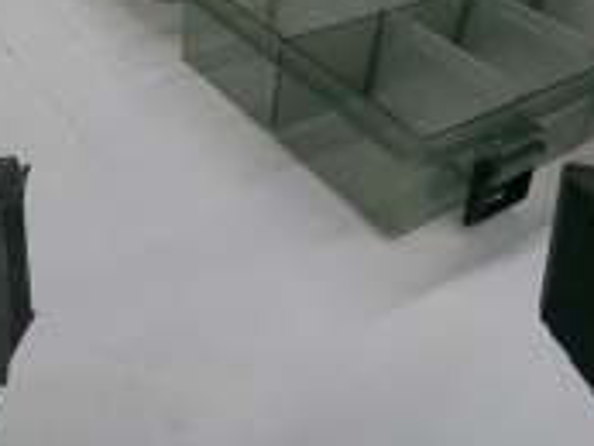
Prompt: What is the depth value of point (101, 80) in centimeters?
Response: 28.5 centimeters

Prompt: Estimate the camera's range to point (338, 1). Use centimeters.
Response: 28.7 centimeters

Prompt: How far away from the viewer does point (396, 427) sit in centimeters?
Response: 19.4 centimeters

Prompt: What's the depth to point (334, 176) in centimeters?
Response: 25.6 centimeters

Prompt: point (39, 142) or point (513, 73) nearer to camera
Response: Point (39, 142)

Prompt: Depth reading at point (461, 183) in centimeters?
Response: 25.2 centimeters

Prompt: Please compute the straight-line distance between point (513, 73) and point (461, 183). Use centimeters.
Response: 6.8 centimeters

